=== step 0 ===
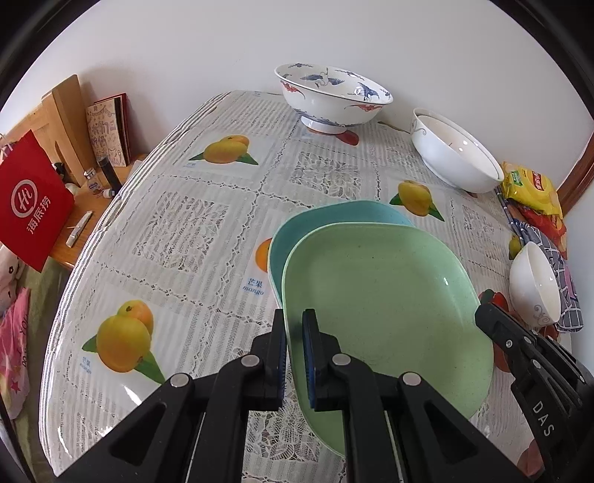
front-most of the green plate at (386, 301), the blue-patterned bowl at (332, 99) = green plate
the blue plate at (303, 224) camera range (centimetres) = 17
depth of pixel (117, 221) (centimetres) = 19
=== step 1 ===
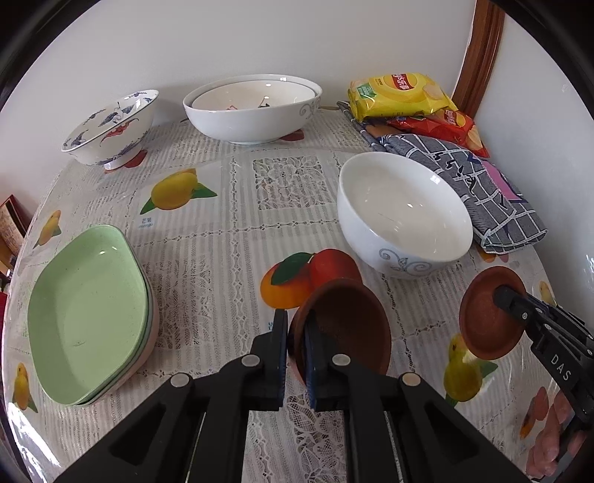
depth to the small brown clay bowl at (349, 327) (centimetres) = 13
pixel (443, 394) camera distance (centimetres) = 13
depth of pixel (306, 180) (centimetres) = 24
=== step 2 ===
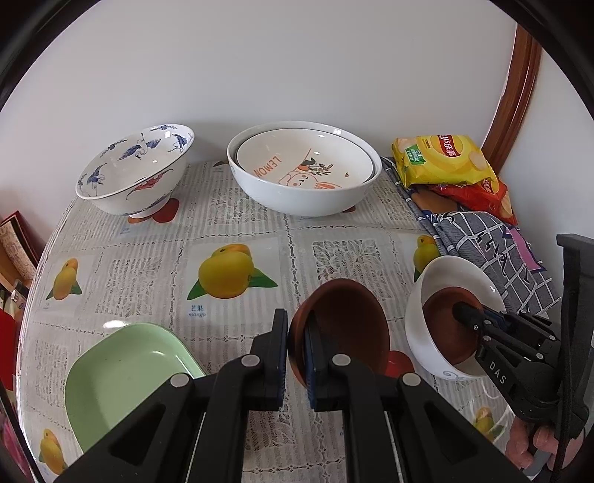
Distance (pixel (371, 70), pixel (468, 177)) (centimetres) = 24
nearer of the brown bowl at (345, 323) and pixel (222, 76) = brown bowl at (345, 323)
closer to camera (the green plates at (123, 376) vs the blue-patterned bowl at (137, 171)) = green plates
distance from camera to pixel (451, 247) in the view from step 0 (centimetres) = 23
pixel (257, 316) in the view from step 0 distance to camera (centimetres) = 17
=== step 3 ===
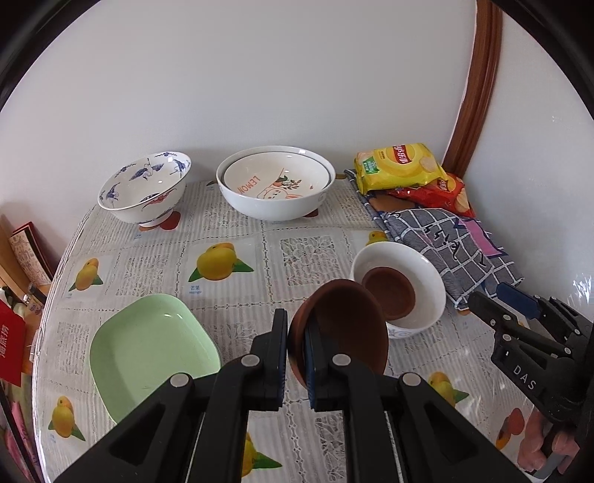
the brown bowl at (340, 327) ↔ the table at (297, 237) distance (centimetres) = 22
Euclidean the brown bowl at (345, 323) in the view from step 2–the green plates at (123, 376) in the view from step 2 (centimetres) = 19
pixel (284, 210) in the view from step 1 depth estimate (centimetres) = 22
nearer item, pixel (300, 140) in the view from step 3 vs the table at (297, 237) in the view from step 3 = table at (297, 237) in the view from step 3
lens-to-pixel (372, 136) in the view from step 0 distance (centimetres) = 33
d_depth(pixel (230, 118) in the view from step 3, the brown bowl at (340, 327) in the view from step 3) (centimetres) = 24
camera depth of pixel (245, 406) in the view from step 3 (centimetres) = 6
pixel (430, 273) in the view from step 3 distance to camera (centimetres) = 25
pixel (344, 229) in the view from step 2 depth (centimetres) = 27
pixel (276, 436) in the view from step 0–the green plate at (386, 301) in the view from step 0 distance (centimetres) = 12
